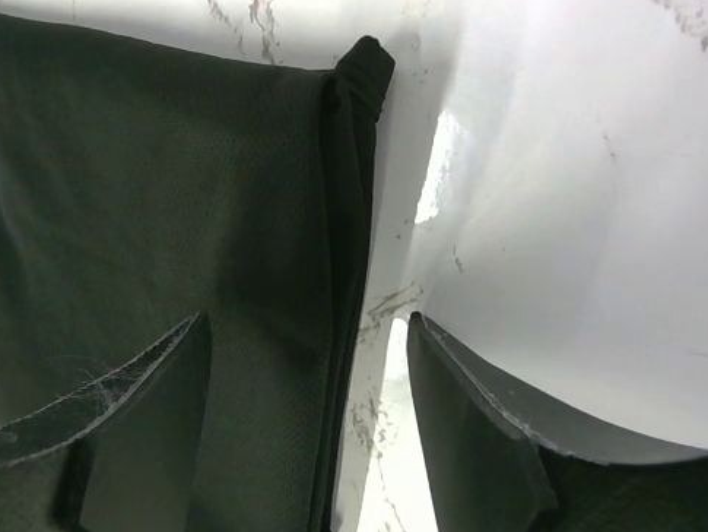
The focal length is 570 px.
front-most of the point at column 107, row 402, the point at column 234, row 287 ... point at column 107, row 402
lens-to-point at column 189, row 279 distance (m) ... 0.17
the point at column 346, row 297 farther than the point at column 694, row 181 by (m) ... 0.03
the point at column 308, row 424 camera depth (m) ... 0.16
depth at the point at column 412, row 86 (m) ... 0.14
